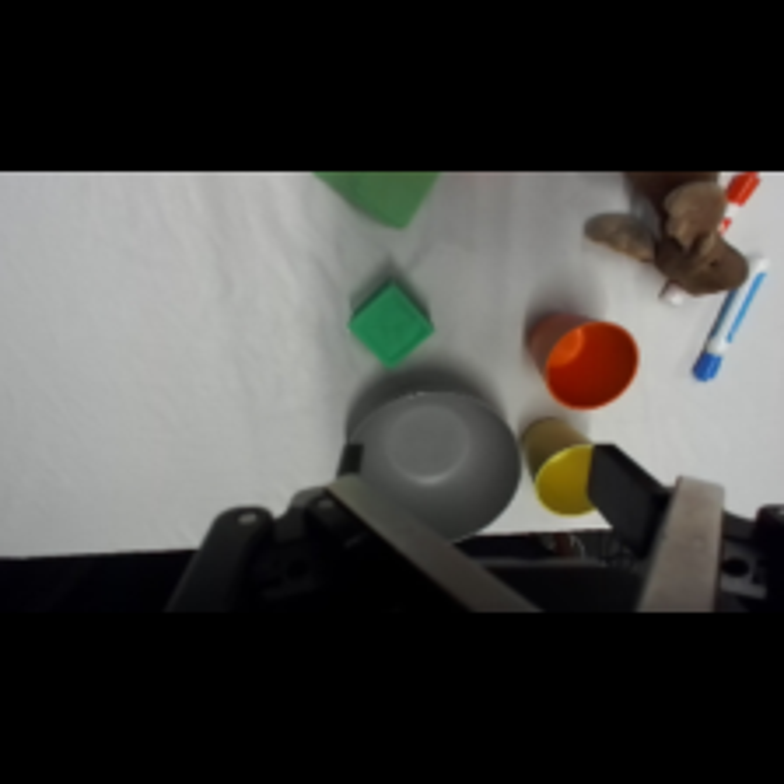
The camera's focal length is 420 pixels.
[request] If you stood facing the lens, would the brown plush toy be on your right compared to the green cube at <390, 323>?
[reply] no
[request] To get the green cube at <390, 323> sliding away from the brown plush toy, which side of it do I hit, right or left, camera view?
[reply] right
